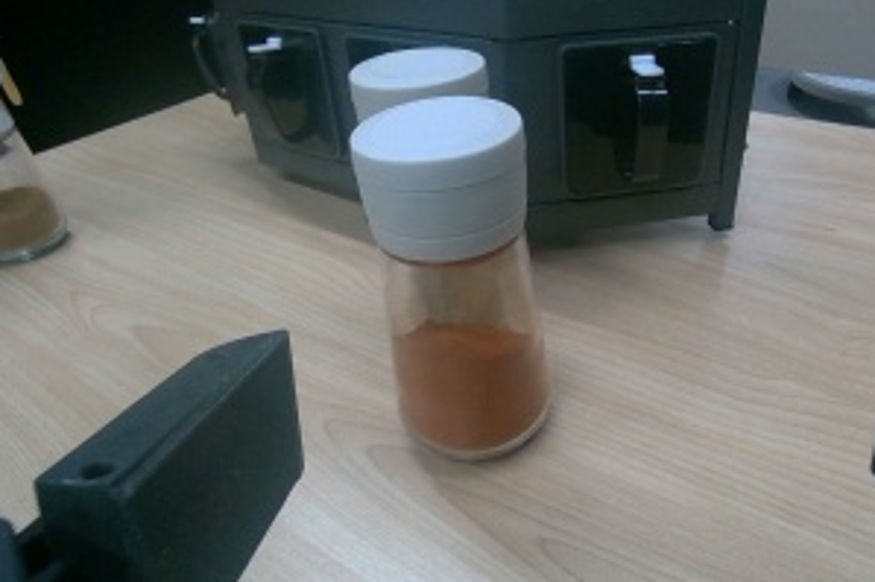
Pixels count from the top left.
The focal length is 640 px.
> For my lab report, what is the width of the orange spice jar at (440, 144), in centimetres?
about 5.6 cm
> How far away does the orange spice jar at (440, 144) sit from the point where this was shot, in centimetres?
about 21.5 cm
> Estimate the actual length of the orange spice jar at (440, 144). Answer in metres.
about 0.151 m
